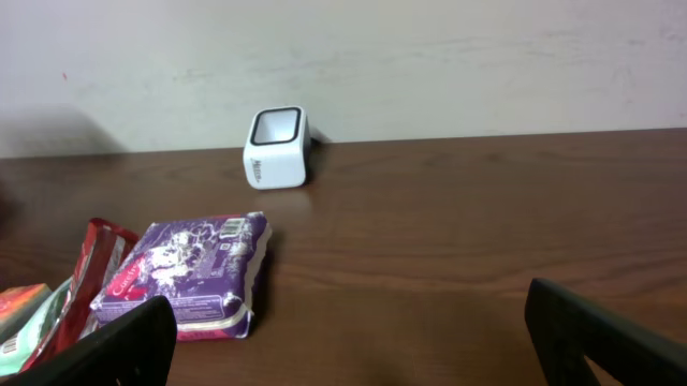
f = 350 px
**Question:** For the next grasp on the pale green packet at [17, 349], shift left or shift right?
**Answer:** Left

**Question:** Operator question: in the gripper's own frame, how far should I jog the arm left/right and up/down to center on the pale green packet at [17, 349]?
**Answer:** Left: 26.0 centimetres; down: 16.0 centimetres

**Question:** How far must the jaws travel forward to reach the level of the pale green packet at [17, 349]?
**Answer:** Approximately 12.7 centimetres

